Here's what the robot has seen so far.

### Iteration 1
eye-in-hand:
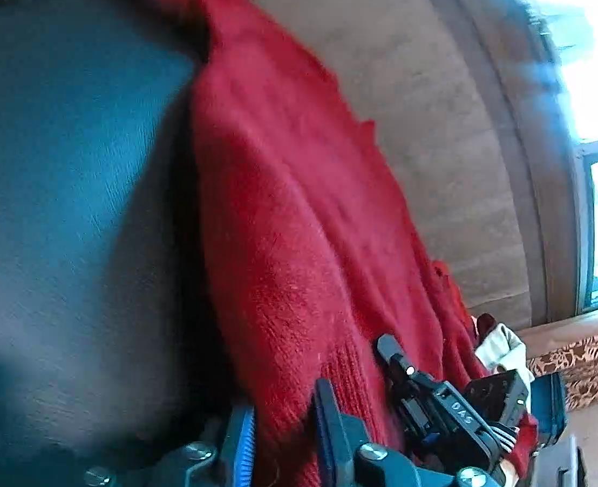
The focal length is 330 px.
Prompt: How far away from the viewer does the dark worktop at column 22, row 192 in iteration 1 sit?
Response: 106 millimetres


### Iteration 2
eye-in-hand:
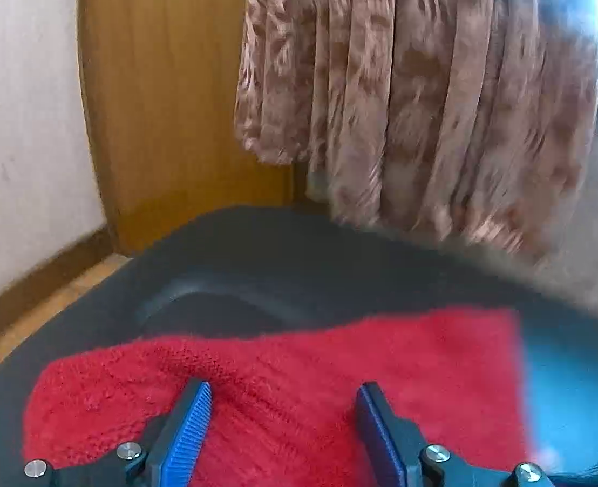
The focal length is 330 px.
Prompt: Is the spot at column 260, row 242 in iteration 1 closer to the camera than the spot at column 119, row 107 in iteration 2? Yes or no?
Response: Yes

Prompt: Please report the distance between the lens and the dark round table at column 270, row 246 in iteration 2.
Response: 436 millimetres

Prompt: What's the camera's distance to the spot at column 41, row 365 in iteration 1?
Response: 91 millimetres

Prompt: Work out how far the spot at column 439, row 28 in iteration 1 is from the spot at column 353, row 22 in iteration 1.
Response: 160 millimetres

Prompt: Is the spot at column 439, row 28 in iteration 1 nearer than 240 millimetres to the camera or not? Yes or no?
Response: No

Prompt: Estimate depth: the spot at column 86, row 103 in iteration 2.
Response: 916 millimetres

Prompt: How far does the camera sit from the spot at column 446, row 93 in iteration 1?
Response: 584 millimetres

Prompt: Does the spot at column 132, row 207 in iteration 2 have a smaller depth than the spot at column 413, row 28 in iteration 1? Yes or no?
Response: No

